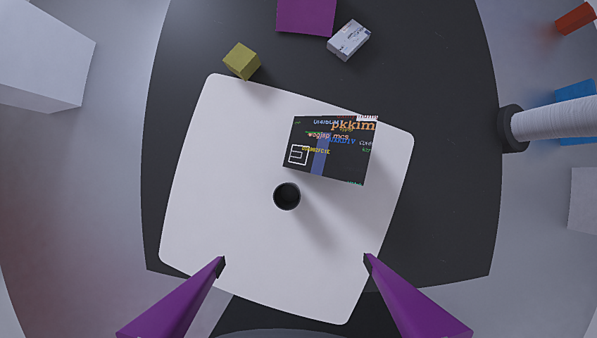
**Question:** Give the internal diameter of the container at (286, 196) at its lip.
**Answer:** 2.9 centimetres

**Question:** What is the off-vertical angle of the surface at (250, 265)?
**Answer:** 90 degrees

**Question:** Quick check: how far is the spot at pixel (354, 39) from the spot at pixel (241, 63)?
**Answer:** 16.8 centimetres

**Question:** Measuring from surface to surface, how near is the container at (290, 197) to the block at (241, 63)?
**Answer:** 15.9 centimetres

